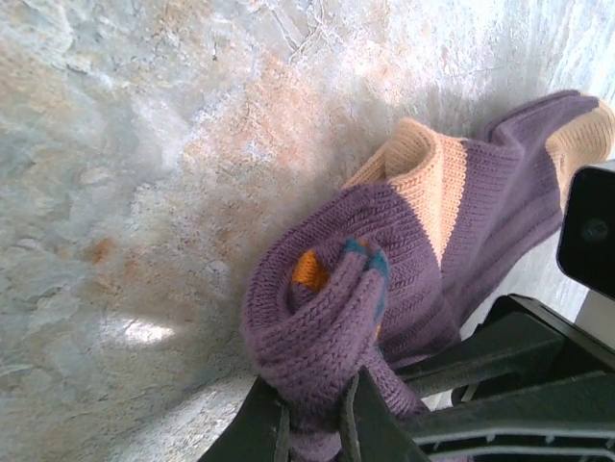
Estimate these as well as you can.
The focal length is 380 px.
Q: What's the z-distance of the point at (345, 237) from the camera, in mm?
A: 94 mm
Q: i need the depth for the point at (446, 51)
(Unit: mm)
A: 130 mm
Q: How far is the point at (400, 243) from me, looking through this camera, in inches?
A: 3.9 in
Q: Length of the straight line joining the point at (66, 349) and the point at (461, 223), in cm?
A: 11.1 cm
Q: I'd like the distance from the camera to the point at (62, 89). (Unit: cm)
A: 6.2 cm
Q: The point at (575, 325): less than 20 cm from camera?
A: yes
